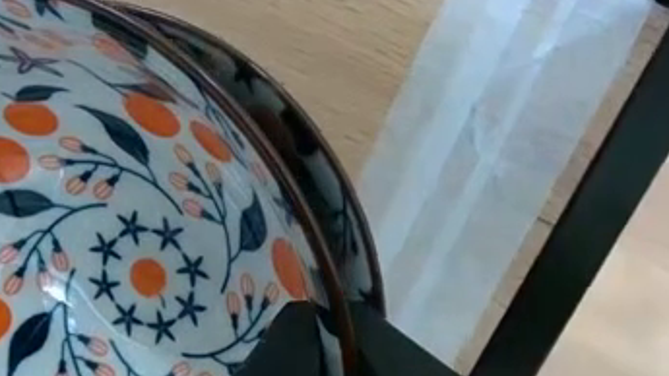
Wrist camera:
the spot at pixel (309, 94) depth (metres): 0.164
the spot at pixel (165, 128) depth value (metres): 0.125
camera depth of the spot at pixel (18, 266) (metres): 0.142
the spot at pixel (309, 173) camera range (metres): 0.111
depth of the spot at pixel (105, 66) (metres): 0.116
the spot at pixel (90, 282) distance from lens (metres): 0.143
